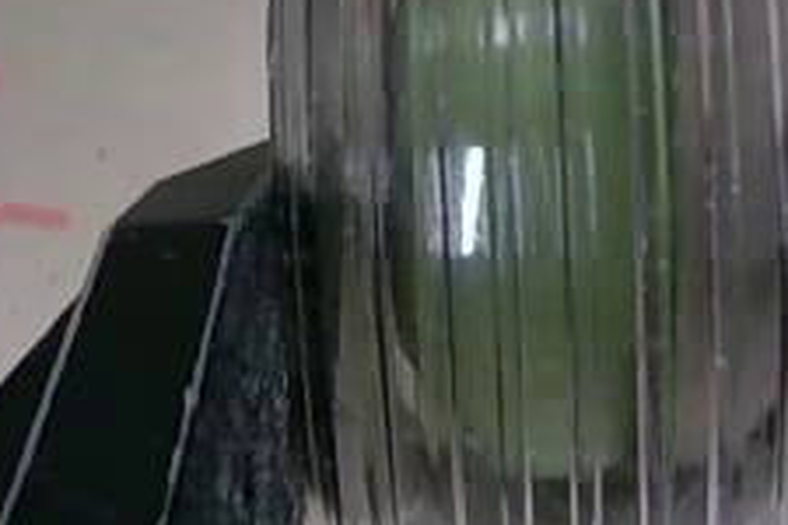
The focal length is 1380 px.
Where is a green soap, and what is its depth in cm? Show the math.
Pixel: (541, 169)
Edges: (397, 180), (667, 180)
Apparent size = 667 - 397 = 270 px
Real size: about 1.6 cm
Distance = focal length * real size / apparent size = 1380 * 1.6 / 270 = 8.2 cm
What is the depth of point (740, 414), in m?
0.08
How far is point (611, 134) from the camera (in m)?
0.08
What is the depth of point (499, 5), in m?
0.08
